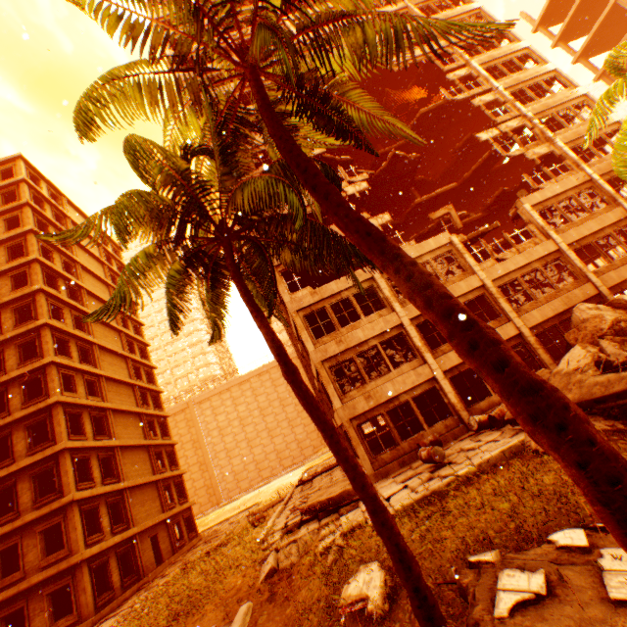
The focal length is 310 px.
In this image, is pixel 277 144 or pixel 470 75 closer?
pixel 277 144

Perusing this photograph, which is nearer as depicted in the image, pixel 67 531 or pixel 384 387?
pixel 384 387

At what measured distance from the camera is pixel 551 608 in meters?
3.49

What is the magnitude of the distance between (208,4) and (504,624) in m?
10.4

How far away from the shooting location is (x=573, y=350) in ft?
41.2

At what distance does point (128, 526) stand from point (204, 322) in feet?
195

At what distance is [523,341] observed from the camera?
15.6 m

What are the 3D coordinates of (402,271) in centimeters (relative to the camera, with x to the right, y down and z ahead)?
(93, -44, 330)

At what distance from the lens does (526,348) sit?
50.8 feet

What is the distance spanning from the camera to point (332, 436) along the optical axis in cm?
432

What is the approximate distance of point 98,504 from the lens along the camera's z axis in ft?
65.8

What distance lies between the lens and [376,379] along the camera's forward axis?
15.2 metres

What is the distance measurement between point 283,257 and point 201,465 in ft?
193

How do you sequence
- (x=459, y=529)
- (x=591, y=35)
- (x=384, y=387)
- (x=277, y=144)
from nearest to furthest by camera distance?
1. (x=277, y=144)
2. (x=459, y=529)
3. (x=384, y=387)
4. (x=591, y=35)

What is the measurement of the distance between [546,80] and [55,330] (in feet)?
135

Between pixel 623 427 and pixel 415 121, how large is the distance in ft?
83.1

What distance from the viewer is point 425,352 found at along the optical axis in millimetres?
15383

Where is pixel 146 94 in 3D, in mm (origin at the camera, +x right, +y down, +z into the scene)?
(-3232, -4237, 6066)

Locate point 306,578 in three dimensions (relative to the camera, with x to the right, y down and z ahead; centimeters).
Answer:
(-20, 708, 838)

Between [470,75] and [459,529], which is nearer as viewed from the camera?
[459,529]

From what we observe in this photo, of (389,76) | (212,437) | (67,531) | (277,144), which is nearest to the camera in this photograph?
(277,144)

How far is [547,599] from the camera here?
3.64 m

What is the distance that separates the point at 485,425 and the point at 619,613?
10.1 metres
